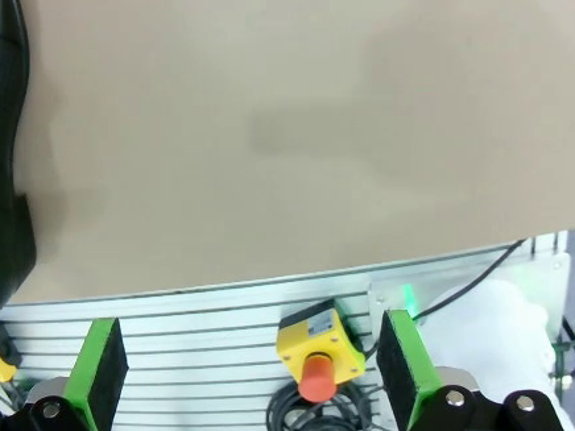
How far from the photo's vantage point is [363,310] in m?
0.536

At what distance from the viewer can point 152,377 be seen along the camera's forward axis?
62.0cm

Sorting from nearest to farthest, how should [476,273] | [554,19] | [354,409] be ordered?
[554,19]
[476,273]
[354,409]

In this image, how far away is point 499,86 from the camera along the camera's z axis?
0.937 feet

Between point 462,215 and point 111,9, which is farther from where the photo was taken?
point 462,215

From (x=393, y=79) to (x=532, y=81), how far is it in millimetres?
97

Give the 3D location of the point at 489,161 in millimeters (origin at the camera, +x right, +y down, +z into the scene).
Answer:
(140, -36, 310)

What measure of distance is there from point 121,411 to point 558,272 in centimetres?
63.4

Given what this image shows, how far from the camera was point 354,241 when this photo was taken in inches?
13.53

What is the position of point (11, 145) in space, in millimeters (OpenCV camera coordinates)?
(-192, -47, 292)

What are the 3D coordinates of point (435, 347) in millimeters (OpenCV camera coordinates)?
(156, 138, 472)

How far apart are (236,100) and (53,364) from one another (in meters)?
0.538

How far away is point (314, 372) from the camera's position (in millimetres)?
473

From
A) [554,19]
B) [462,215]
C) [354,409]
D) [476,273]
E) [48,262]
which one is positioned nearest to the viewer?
[554,19]

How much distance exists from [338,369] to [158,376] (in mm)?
264

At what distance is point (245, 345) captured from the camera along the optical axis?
581 mm

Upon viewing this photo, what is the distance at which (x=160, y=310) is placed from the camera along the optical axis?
563mm

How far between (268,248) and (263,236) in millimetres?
11

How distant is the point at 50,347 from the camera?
61.0cm

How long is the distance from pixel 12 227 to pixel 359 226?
0.813ft

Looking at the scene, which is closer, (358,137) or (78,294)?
(358,137)

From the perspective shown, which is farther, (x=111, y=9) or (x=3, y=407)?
(x=3, y=407)

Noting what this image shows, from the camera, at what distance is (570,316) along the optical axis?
4.807 ft
